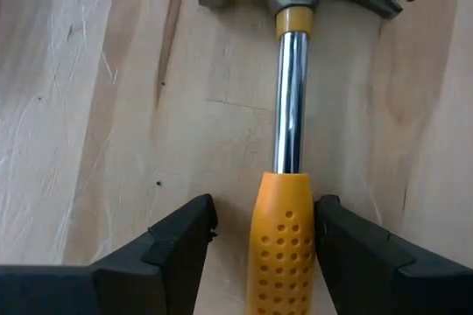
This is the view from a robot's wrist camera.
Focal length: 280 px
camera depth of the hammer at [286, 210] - 4 inches
